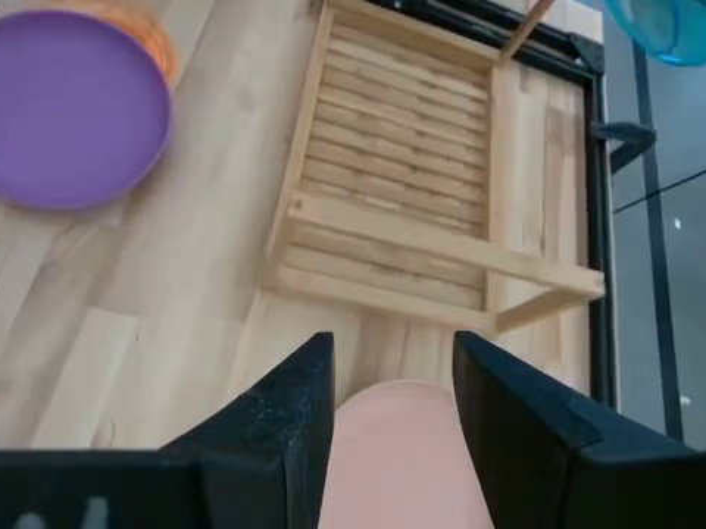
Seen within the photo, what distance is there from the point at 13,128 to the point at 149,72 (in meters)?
0.133

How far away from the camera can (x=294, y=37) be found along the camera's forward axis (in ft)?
1.954

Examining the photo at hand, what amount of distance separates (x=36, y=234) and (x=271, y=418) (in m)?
0.455

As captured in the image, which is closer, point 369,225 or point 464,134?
point 369,225

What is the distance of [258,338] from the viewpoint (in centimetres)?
45.2

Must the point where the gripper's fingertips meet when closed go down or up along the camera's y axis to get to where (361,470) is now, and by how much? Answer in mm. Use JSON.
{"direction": "down", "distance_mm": 170}

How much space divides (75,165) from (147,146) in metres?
0.067

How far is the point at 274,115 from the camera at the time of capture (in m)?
0.546

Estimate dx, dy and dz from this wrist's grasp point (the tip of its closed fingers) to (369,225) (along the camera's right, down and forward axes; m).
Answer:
(0.001, -0.046, 0.223)

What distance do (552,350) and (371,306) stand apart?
227mm

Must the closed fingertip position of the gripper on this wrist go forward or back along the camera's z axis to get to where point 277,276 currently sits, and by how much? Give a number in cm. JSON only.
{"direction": "forward", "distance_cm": 34.3}

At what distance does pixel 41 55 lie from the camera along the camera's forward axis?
0.461 meters

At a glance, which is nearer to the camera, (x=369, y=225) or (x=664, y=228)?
(x=369, y=225)

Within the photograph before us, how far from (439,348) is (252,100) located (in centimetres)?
34.5

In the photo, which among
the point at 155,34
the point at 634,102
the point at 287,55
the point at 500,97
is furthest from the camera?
the point at 634,102

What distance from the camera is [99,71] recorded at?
0.473 m

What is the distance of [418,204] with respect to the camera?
554mm

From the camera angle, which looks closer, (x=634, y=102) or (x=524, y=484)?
(x=524, y=484)

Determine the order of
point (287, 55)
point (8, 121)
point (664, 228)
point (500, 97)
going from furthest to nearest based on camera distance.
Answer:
point (664, 228) > point (500, 97) > point (287, 55) > point (8, 121)

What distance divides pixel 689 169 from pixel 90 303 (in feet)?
8.555

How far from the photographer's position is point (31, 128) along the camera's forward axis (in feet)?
1.471

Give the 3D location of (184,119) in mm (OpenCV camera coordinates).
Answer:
(-179, -154, 511)

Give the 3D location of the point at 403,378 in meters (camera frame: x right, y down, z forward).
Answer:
(0.051, 0.114, 0.479)

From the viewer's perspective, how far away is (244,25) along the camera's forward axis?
57.9 cm

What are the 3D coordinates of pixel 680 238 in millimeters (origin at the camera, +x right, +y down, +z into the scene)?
(1394, -109, 2020)

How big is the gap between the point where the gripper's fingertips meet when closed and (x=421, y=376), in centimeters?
39.2

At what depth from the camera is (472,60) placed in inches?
25.60
